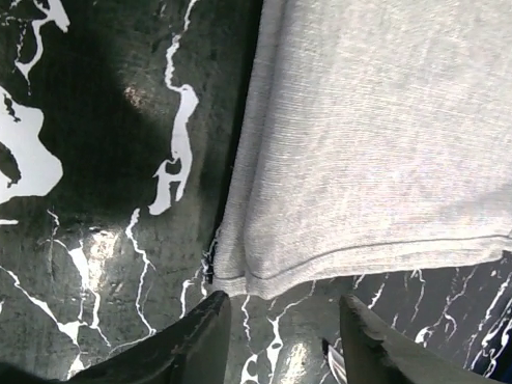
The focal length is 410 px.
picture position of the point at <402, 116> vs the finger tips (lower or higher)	Higher.
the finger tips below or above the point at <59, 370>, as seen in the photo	Above.
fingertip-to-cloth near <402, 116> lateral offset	Right: 2 in.
